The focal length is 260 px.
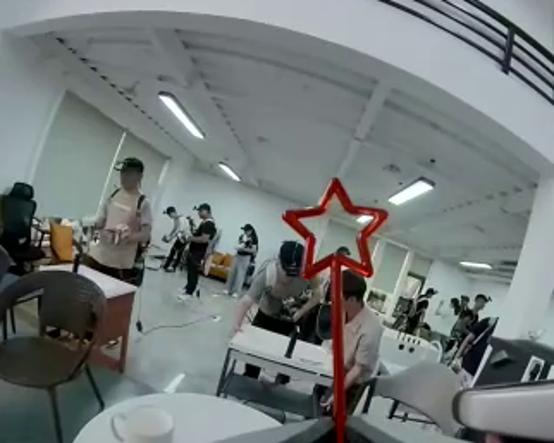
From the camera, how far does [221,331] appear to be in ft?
11.290

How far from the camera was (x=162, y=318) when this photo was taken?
3327 millimetres

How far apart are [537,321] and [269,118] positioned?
12.245 feet

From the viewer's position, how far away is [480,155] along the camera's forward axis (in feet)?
7.128

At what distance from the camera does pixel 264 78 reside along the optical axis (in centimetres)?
272.7

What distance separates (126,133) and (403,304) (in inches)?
248.33

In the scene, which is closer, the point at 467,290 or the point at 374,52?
the point at 374,52

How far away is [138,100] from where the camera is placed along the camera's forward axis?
4584 millimetres

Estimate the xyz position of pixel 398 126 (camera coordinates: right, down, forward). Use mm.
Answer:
(1188, -1034, 2515)

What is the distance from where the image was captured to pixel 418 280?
427.7 cm

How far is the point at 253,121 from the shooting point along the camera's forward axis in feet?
12.741

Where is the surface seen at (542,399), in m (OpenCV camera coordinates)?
(0.147, 0.093, 0.073)

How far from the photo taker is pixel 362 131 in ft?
8.489

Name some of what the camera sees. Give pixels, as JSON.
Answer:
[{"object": "star stick", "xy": [336, 373]}]

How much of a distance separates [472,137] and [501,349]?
197.8 centimetres

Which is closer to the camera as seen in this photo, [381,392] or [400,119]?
[381,392]

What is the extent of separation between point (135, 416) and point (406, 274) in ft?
15.781

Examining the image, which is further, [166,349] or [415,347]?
[415,347]
